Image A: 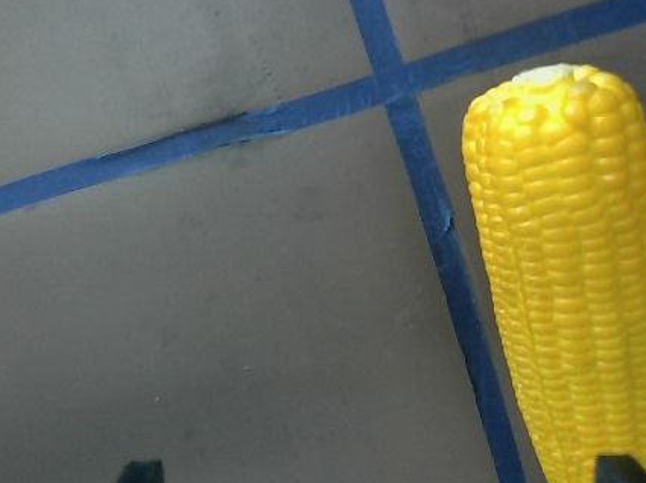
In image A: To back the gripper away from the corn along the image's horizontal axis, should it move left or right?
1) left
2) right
1)
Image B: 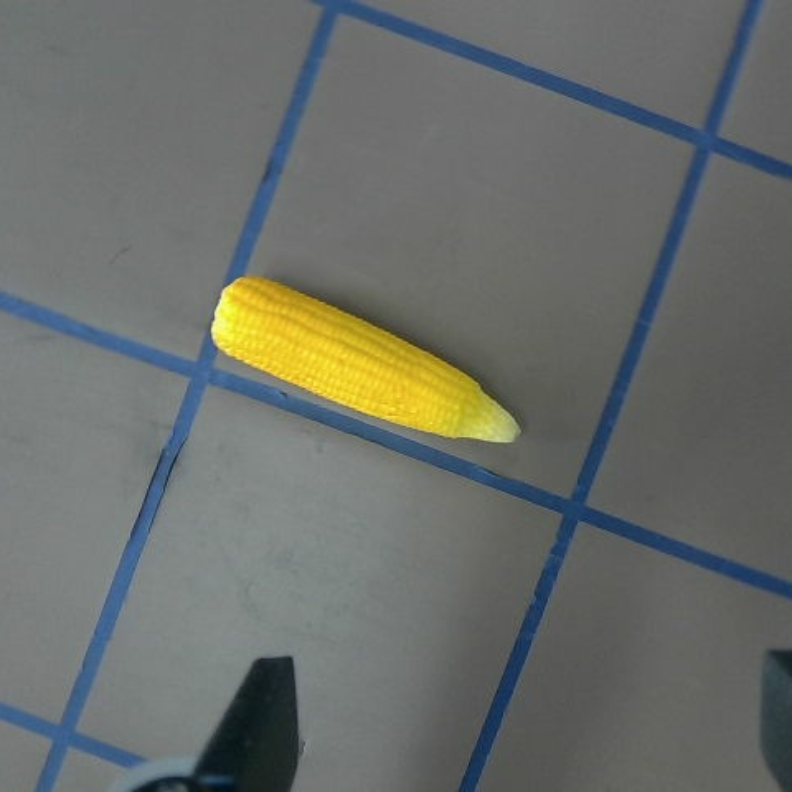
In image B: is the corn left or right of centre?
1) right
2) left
2)
